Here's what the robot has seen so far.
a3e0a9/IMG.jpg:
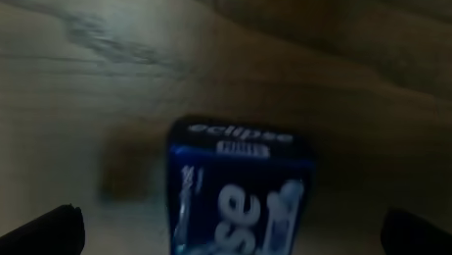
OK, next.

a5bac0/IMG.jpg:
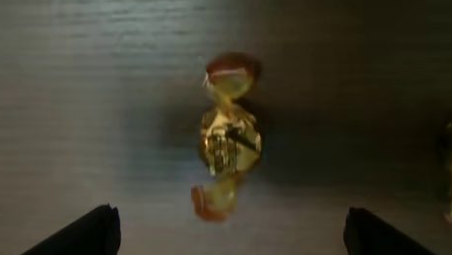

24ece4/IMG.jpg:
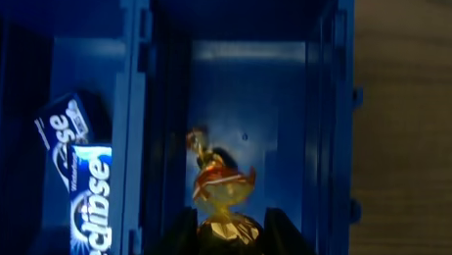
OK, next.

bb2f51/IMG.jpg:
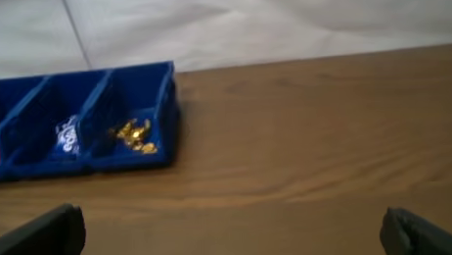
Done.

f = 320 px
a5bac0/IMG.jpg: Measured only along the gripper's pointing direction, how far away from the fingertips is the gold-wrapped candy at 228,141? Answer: Something like 17 millimetres.
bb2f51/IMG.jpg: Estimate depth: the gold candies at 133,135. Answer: Maybe 469 millimetres.
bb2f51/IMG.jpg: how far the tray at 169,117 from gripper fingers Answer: Around 355 millimetres, I'd say.
